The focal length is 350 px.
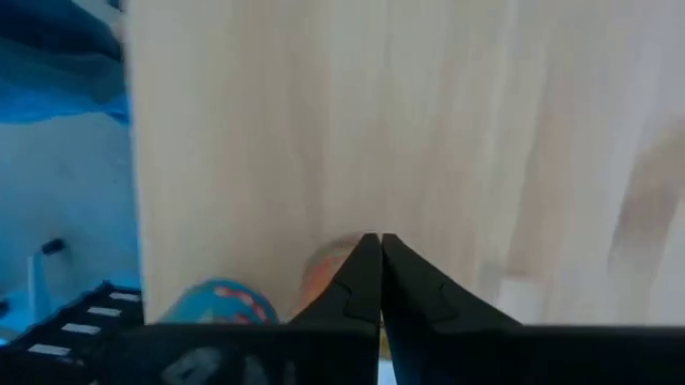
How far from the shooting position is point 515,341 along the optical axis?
35mm

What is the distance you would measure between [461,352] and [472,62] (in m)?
0.158

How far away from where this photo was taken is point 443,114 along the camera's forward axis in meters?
0.177

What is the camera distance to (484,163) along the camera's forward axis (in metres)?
0.326

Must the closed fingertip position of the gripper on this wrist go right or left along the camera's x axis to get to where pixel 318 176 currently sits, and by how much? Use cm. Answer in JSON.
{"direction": "left", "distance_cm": 2.3}

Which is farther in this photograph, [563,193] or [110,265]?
[110,265]

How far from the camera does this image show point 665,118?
12.02 inches

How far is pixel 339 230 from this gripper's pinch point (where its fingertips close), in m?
0.087

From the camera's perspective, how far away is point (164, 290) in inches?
8.33

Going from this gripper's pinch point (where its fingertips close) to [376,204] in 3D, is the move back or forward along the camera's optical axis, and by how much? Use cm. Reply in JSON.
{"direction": "forward", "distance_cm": 8.1}

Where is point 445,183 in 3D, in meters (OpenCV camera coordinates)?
(0.056, -0.004, 0.185)

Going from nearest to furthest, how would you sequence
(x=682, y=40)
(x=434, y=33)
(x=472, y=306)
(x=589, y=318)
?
(x=472, y=306) < (x=434, y=33) < (x=682, y=40) < (x=589, y=318)

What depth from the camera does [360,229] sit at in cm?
19.4

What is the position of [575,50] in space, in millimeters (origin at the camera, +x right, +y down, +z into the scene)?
(204, -122, 299)

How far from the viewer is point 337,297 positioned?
0.064 m

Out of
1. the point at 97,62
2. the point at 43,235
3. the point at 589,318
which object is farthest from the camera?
the point at 43,235

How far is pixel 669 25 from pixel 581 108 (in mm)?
90

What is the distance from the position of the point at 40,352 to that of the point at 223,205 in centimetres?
41.6

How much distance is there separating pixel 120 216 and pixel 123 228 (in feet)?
0.148

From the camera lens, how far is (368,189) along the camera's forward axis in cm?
18.9

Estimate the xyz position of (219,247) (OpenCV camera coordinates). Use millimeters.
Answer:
(-71, 33, 203)

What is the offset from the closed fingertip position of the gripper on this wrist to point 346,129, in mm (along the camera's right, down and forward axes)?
(-8, -51, 73)

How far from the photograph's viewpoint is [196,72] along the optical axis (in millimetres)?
181

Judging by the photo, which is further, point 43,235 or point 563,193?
point 43,235

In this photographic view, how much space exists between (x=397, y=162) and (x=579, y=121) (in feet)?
0.756

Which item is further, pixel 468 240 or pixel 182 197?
pixel 468 240

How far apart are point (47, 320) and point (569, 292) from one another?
0.653 meters
